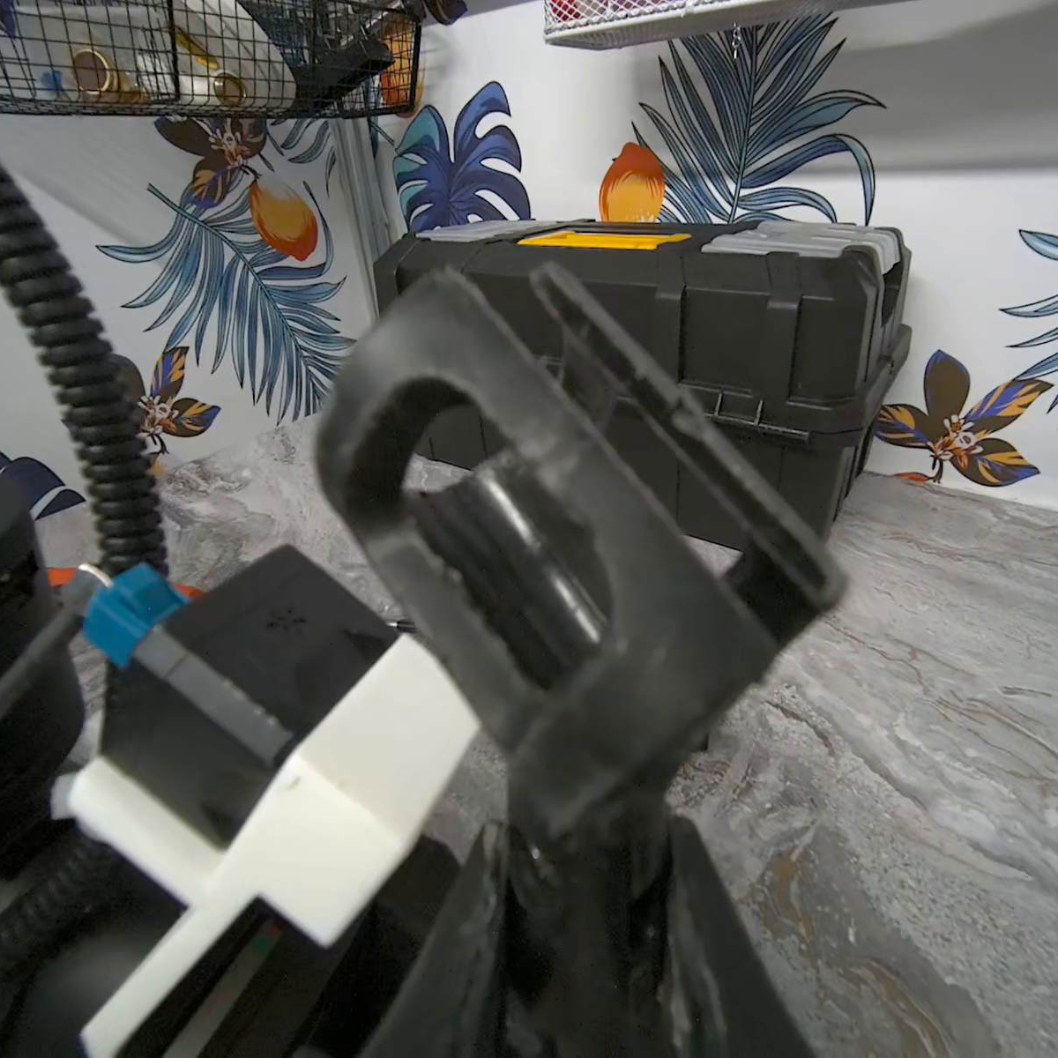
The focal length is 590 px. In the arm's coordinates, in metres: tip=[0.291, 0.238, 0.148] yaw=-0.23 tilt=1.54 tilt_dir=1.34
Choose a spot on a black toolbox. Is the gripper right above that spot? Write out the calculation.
Black toolbox: pixel (763, 306)
Where the gripper would land: (597, 855)
Error right in the picture ≈ 0.096 m
Error up in the picture ≈ 0.294 m
Picture right, in the arm's axes = (cos(yaw), sin(yaw)) = (cos(-0.23), sin(-0.23)) = (0.974, -0.228)
Picture up, in the arm's axes = (-sin(yaw), cos(yaw)) = (0.228, 0.974)
Move = error right * picture right + error up * picture up = 0.096 * (0.974, -0.228) + 0.294 * (0.228, 0.974) = (0.161, 0.264) m
Goal = tip + move = (0.291, 0.238) + (0.161, 0.264) = (0.452, 0.502) m
Length of the move = sqrt(0.161^2 + 0.264^2) = 0.309 m
Lined up (within 0.02 m)? 0.309 >= 0.02, so no
